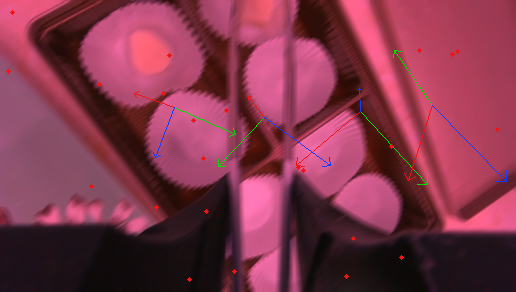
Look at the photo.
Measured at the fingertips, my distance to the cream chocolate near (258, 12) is 155 millimeters.
